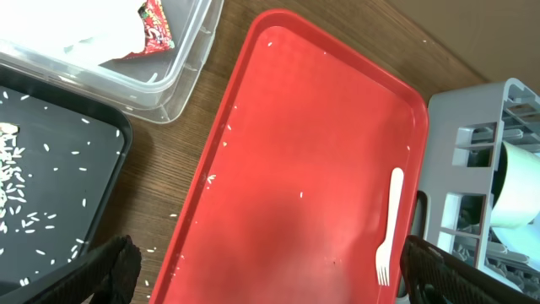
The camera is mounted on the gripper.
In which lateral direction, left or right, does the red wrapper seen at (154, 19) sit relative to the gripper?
left

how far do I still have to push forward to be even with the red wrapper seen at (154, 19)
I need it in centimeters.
about 21 cm

